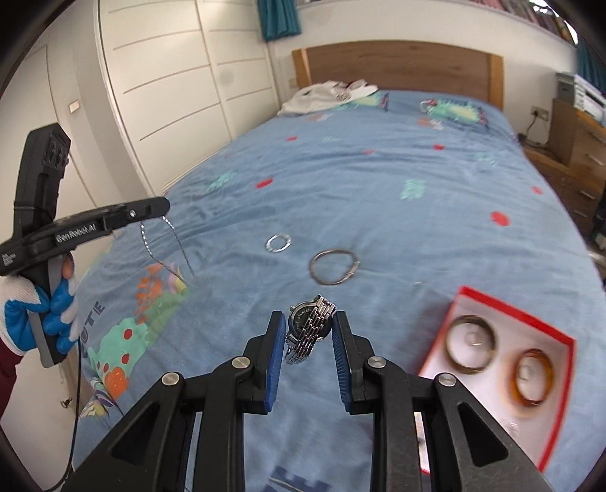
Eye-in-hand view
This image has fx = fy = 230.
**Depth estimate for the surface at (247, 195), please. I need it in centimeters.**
53.0 centimeters, roughly.

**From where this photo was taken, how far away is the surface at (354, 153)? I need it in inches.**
I'd say 24.1 inches.

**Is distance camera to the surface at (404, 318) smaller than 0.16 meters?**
no

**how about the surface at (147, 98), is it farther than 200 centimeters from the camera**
no

